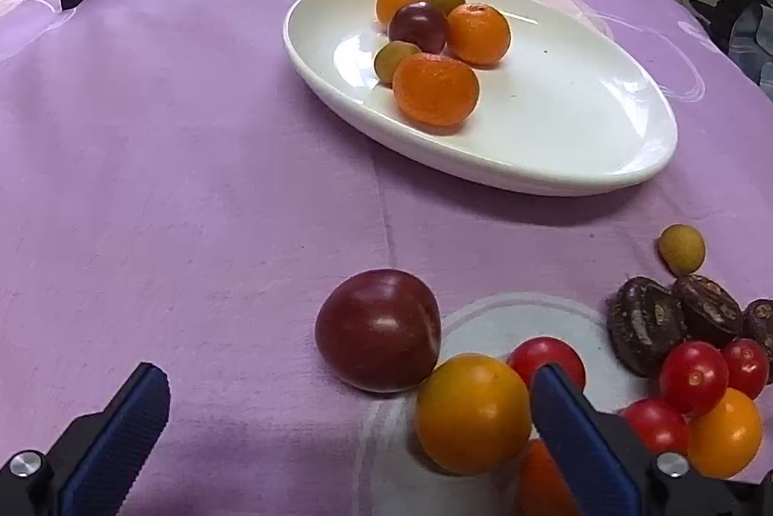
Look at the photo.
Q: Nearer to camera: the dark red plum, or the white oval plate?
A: The dark red plum.
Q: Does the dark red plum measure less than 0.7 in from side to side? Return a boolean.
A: False
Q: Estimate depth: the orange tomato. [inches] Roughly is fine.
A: 5 in.
